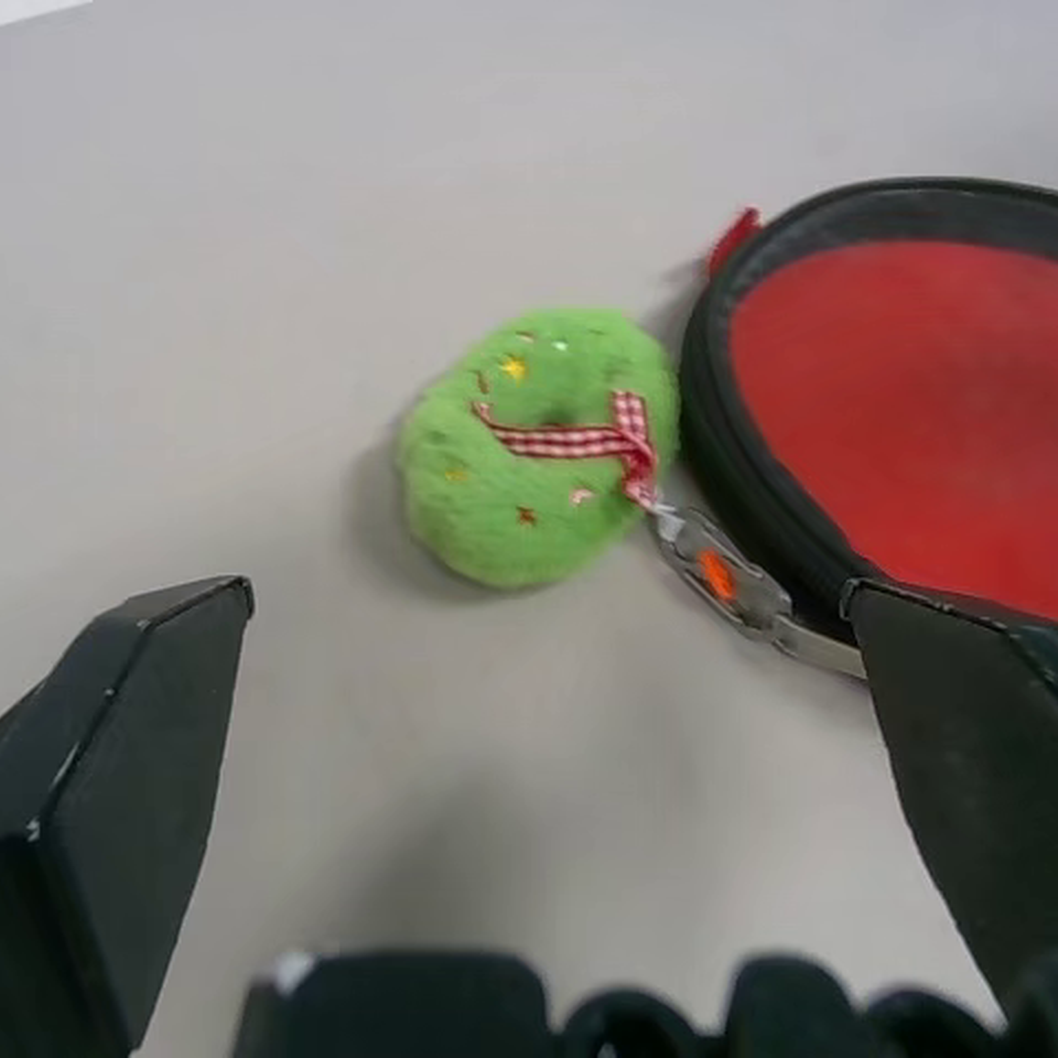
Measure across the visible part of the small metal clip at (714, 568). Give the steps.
Actual size ≈ 4.9 cm
Opposite edges: (650, 511), (828, 668)
Apparent size = √((828 - 650)² + (668 - 511)²) = 237 px
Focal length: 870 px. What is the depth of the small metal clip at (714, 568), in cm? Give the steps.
Depth = focal length × actual size / apparent size = 870 × 4.9 / 237 = 18.0 cm
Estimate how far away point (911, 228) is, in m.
0.254
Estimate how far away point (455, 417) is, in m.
0.180
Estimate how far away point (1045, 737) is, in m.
0.068
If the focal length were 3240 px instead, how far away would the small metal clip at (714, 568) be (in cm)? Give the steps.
Depth = focal length × actual size / apparent size = 3240 × 4.9 / 237 = 67.0 cm
